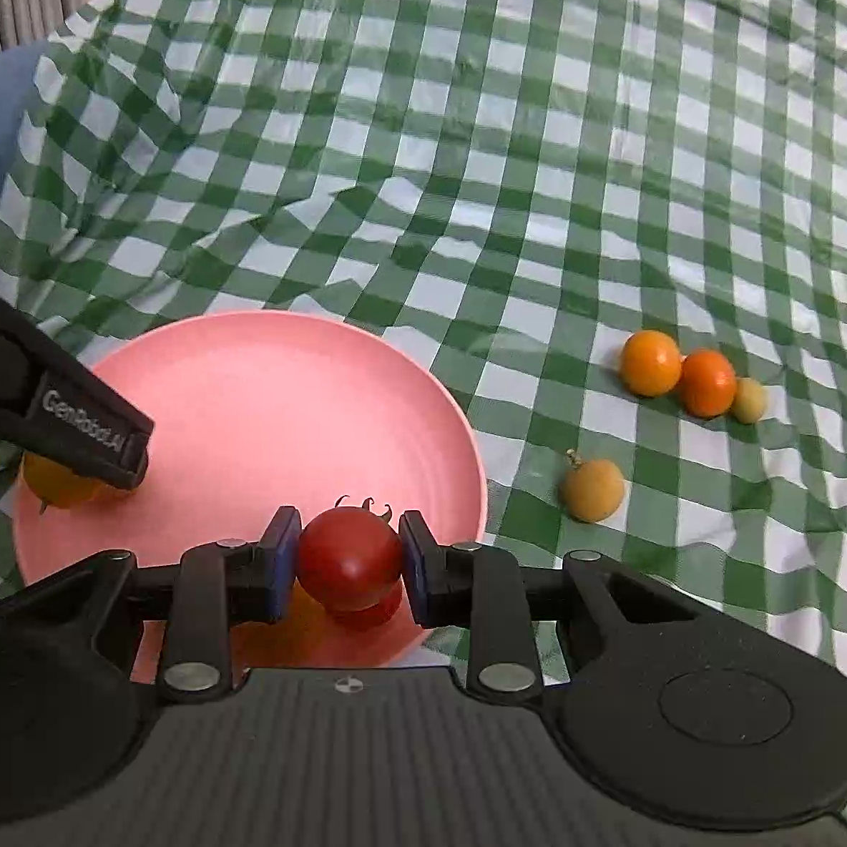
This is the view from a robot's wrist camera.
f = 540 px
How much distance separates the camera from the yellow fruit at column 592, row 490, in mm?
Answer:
216mm
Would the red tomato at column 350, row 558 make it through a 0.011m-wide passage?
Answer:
no
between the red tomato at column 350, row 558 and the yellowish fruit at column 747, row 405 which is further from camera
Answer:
the yellowish fruit
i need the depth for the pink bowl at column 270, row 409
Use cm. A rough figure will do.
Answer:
25cm
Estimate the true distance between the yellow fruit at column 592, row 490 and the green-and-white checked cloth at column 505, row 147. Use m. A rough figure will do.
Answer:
0.33m
